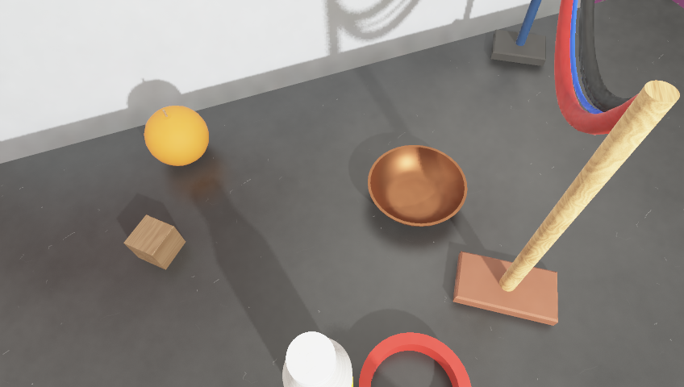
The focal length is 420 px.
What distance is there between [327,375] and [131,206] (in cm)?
36.5

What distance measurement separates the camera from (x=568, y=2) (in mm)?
396

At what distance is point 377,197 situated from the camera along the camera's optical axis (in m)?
0.472

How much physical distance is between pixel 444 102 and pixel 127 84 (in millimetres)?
484

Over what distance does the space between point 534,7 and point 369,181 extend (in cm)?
34.4

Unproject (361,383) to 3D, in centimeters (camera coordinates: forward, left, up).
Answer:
(36.1, -1.7, -16.5)

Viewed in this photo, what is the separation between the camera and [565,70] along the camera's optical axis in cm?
36.5

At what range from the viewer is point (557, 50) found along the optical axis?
384 mm

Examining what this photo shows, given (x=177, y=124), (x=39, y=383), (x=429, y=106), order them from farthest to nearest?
(x=429, y=106), (x=177, y=124), (x=39, y=383)

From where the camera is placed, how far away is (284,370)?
0.285m

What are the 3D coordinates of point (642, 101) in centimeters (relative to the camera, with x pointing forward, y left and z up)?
(20.7, -14.9, 4.5)

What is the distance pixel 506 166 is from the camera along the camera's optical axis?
51.4 centimetres

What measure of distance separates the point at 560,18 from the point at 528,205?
0.200m

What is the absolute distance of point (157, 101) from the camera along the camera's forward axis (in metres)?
0.692

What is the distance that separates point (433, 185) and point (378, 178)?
0.220 ft

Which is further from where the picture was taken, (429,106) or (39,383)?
(429,106)

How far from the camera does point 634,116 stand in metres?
0.213

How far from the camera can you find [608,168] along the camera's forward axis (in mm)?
243

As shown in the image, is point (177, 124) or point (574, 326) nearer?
point (574, 326)

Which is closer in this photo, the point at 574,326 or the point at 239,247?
the point at 574,326

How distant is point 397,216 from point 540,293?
16.3 centimetres

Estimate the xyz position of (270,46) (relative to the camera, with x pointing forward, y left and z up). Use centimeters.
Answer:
(68.3, 11.7, 24.2)

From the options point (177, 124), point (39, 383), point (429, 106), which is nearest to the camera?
point (39, 383)
